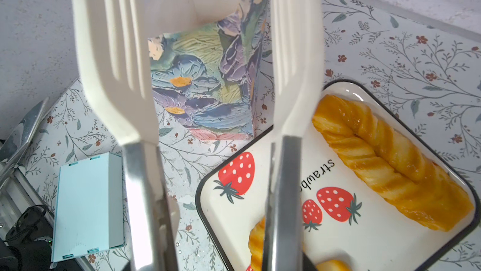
alignment move for the strawberry plate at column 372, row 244 in cm? Digits only. Positive means right and up.
+22.5, -19.5
Next target the paper bag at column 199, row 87: what gripper-frame move gets the fingertips there in cm? Digits only. Use signs: + is right and up and forward.
-1.9, +2.4, +14.1
How far left or right should I steer the arm to line up with the light blue box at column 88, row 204 in cm? Digits only. Use signs: + is right.
-22.6
Given the gripper's current pointing direction, how far ahead of the fingertips is the light blue box in cm? Digits only.
19.4
